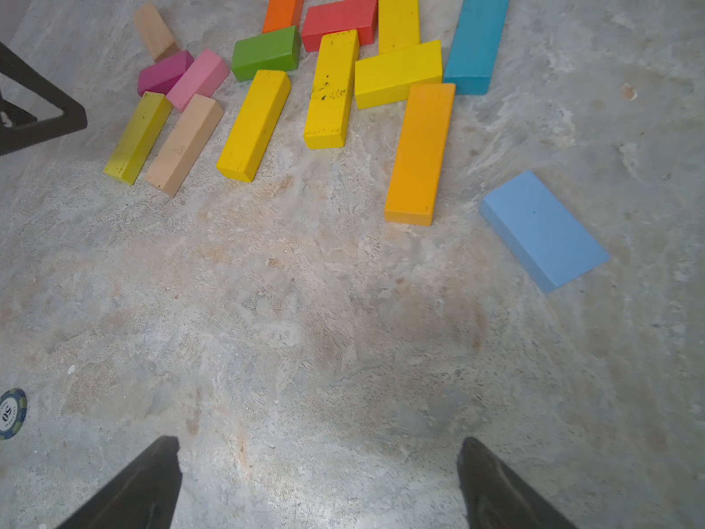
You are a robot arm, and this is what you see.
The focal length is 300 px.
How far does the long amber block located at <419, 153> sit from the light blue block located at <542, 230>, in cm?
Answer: Approximately 8cm.
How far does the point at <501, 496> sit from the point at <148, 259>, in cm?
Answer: Approximately 28cm.
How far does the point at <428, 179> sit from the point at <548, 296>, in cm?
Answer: Approximately 9cm.
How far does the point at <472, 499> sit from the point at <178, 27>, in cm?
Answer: Approximately 47cm.
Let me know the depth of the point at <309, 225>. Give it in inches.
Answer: Estimated at 9in.
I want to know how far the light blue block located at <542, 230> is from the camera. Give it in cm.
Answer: Roughly 18cm from the viewpoint.
